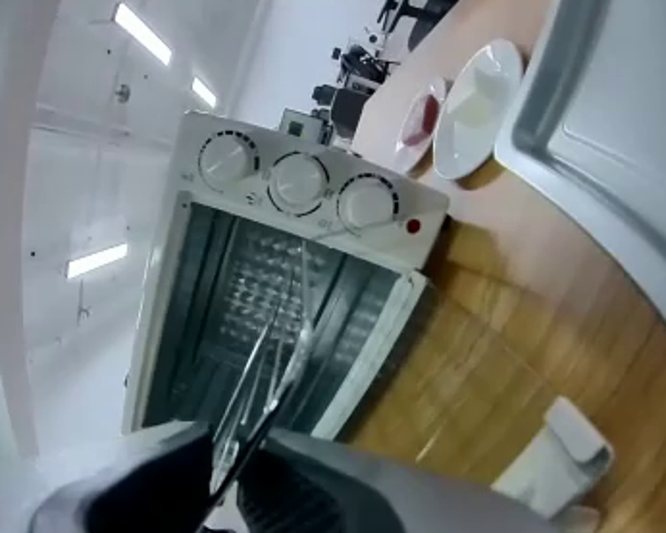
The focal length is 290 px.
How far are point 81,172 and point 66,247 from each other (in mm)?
957

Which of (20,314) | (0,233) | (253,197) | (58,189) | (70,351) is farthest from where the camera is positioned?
(70,351)

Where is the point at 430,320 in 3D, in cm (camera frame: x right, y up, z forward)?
(9.4, -5.0, 28.8)

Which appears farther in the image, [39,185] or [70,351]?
[70,351]

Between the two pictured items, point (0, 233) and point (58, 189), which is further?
point (58, 189)

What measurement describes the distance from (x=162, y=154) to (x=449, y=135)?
5.059 metres

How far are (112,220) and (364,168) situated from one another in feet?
14.388

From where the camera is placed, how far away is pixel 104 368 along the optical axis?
2.747 m

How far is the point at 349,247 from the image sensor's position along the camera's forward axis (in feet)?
0.907

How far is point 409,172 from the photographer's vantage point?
1.507ft

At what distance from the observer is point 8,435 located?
980 mm

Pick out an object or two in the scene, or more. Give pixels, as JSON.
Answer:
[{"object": "wire", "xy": [262, 351]}]

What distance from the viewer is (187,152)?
231 mm

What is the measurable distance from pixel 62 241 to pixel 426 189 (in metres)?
3.831

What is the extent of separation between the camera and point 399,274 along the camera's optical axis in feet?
0.977

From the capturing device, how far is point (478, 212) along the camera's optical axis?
27.4 centimetres

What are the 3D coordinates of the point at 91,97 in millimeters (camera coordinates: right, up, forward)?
(-2466, 1997, 2225)

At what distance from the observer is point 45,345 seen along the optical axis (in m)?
2.371
